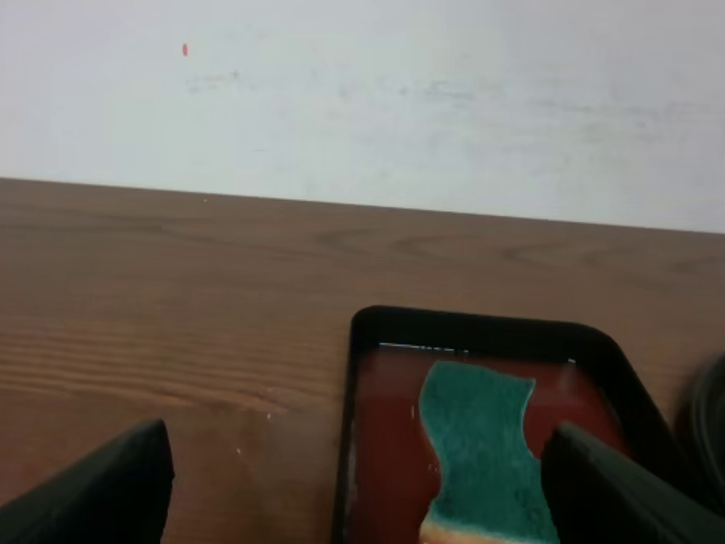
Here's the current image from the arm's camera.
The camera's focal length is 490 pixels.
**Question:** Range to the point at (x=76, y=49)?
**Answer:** 52.5 centimeters.

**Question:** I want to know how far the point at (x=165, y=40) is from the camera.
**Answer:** 51.7 centimeters.

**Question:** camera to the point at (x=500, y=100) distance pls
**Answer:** 54.5 centimeters.

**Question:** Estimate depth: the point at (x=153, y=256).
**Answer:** 47.8 centimeters.

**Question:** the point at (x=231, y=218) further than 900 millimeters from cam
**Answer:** No.

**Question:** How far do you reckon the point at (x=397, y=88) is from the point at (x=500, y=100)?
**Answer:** 11.5 centimeters.

